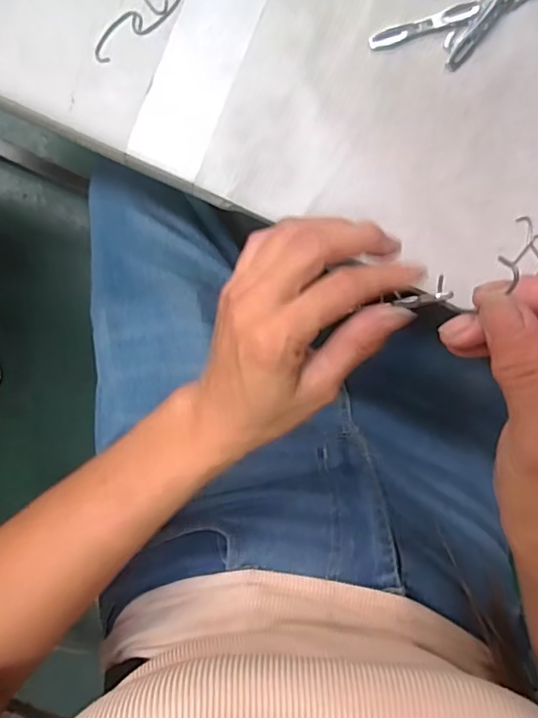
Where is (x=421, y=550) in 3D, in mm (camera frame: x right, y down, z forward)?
(98, 122, 355)

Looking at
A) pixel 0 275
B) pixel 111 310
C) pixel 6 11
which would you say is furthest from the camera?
pixel 0 275

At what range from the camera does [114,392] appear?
432 millimetres

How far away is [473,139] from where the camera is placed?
0.342 m

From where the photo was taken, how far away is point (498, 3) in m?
0.332

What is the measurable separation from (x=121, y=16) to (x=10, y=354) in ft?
3.079

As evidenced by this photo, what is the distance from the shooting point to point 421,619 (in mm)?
323

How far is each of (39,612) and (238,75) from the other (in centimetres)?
32.0

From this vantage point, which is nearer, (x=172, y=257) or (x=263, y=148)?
(x=263, y=148)

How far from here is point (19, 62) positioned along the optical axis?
327 mm

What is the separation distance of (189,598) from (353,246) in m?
0.229

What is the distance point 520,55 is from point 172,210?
292 mm

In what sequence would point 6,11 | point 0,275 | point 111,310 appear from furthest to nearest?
point 0,275 > point 111,310 > point 6,11

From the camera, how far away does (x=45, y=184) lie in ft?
3.580

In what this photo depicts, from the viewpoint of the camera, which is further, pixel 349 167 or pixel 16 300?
pixel 16 300

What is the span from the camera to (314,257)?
238 millimetres

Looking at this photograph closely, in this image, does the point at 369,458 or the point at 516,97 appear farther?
the point at 369,458

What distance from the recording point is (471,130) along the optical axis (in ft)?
1.121

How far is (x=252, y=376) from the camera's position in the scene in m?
0.247

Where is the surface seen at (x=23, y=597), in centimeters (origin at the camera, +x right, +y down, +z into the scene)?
(-12.1, 11.7, 27.4)

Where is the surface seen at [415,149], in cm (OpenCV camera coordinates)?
(9.1, -13.0, 33.8)

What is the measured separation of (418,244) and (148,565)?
279mm

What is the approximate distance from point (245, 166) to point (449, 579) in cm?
29.2
